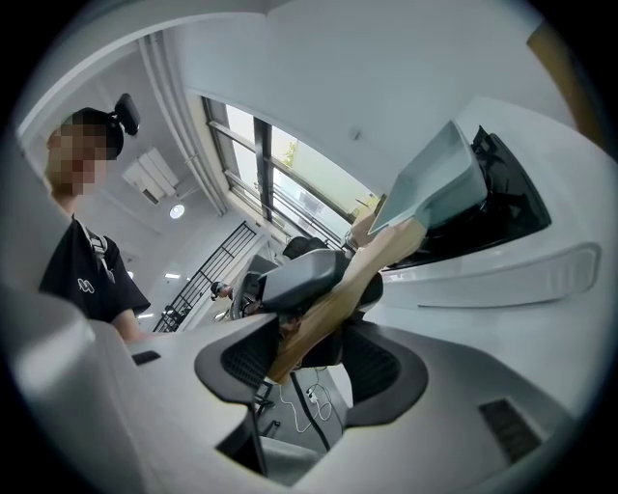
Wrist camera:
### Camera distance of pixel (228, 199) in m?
about 4.81 meters

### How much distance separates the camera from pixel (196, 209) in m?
about 4.89 meters

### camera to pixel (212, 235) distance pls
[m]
about 5.21 meters

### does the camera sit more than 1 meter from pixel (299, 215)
yep

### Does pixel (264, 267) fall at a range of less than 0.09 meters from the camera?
nope

